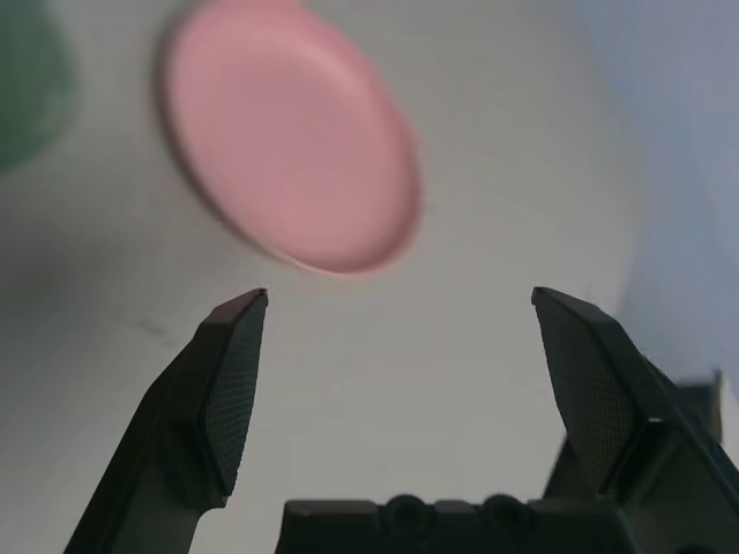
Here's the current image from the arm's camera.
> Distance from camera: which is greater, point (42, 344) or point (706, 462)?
Point (42, 344)
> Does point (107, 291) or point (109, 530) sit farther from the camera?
Point (107, 291)
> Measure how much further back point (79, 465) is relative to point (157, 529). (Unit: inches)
4.5 inches
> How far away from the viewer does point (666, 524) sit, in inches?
2.9 inches
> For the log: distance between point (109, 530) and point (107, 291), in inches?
6.7 inches
